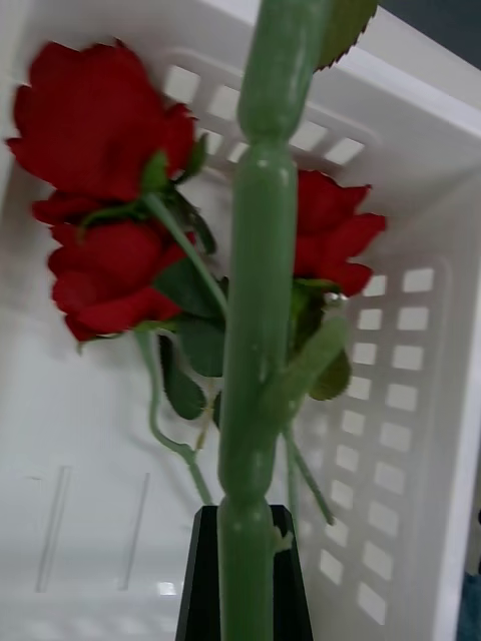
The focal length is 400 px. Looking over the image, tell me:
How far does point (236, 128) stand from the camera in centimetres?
23.0

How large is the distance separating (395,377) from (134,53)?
231 millimetres

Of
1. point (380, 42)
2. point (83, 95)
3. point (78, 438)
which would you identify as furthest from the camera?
point (380, 42)

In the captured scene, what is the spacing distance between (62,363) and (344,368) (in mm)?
179

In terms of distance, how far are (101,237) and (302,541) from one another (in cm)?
25.4

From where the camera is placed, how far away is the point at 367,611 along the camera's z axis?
0.237 metres

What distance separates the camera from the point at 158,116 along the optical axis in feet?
0.617

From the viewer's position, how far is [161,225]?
8.42 inches

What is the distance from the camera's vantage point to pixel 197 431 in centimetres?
26.7

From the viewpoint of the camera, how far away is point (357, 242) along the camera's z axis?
219 mm

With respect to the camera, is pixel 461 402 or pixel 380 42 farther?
pixel 380 42

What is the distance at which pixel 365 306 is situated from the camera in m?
0.288

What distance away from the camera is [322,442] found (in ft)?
0.966

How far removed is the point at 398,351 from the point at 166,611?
0.227 metres

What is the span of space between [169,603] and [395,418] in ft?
0.623

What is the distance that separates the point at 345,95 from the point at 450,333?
0.459 feet

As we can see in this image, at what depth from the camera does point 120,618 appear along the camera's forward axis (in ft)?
0.804

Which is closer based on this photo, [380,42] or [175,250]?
[175,250]

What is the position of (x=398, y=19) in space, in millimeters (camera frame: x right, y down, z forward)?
(143, -266, 342)

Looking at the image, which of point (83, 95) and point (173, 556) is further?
point (173, 556)

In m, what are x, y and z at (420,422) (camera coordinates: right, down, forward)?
(0.108, 0.059, 0.229)

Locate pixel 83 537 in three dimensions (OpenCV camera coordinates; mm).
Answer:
(-94, 134, 241)

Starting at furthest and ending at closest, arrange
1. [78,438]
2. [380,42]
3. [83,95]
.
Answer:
1. [380,42]
2. [78,438]
3. [83,95]
